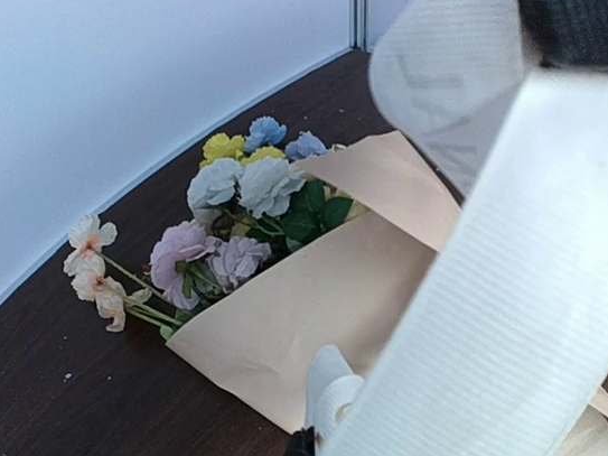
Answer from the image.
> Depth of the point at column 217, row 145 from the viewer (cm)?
~47.5 centimetres
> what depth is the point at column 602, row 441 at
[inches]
~8.9 inches
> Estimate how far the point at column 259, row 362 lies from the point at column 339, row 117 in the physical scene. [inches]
~15.9 inches
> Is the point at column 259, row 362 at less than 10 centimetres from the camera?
no
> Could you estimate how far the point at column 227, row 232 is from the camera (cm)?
~36.9 centimetres
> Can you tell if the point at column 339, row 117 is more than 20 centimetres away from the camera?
yes
